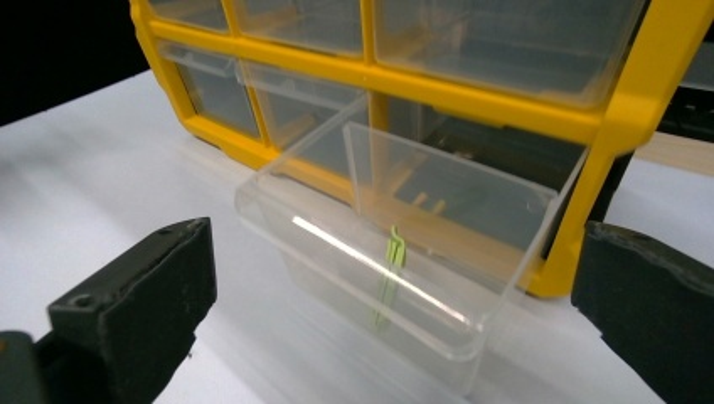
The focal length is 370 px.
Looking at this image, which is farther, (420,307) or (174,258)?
(420,307)

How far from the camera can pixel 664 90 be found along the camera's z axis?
0.421 feet

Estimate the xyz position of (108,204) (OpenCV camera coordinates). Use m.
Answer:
(-0.225, 0.003, 0.330)

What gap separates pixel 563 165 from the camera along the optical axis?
0.589 ft

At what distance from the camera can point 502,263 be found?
19.6cm

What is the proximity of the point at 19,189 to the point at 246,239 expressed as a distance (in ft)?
0.87

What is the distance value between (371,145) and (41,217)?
1.046 feet

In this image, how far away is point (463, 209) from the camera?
0.19 metres

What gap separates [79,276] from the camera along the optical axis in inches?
10.57

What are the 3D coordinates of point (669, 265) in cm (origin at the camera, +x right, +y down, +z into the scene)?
(5.7, 1.2, 6.6)

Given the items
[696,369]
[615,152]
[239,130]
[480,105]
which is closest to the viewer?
[696,369]

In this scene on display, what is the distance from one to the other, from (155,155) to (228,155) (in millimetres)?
85

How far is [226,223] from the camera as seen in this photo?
0.30 m

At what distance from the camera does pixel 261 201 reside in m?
0.15

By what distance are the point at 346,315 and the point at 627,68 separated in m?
0.18

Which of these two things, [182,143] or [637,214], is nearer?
[637,214]

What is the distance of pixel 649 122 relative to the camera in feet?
0.44

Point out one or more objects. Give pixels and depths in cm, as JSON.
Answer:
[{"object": "small green clip", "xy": [394, 251], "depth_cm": 21.7}]
